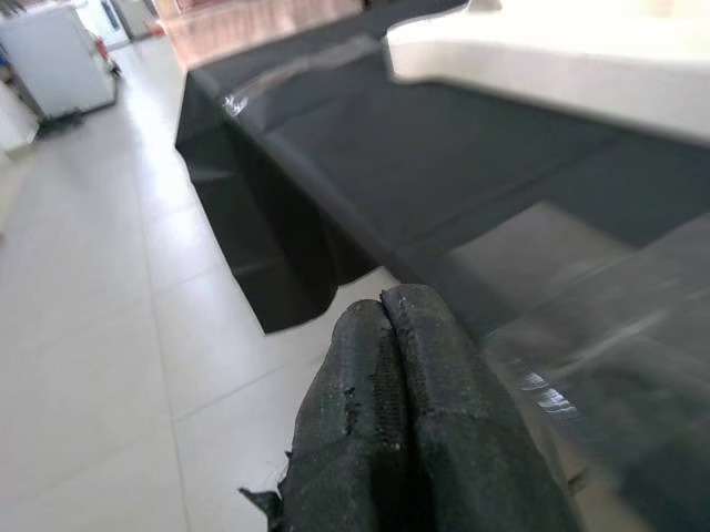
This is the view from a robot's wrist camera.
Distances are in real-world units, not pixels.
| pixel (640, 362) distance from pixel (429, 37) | 10.6 inches |
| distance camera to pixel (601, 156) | 8.1 inches |
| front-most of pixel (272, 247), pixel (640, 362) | pixel (640, 362) |
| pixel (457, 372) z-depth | 2.6 inches |
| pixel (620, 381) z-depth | 4.8 inches |
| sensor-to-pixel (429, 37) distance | 12.4 inches |
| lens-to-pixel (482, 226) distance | 7.3 inches |
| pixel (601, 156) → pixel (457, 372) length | 7.2 inches |
